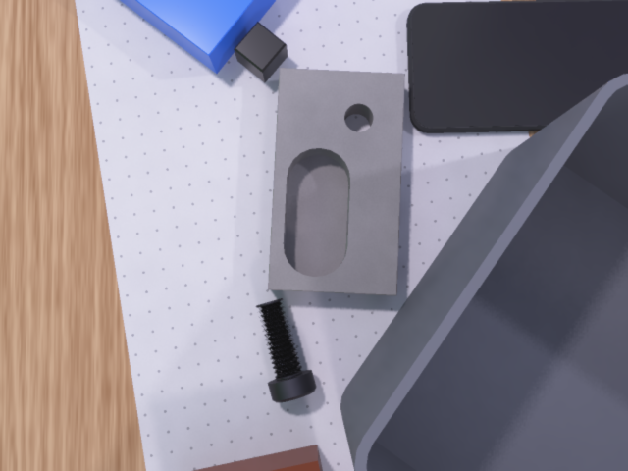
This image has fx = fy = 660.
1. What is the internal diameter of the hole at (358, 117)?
Approximately 1.6 cm
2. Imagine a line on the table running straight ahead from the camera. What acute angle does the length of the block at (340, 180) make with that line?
Approximately 1°
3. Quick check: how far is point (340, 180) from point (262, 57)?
Approximately 8.0 cm
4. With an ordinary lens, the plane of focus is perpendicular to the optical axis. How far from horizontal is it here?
Approximately 5°
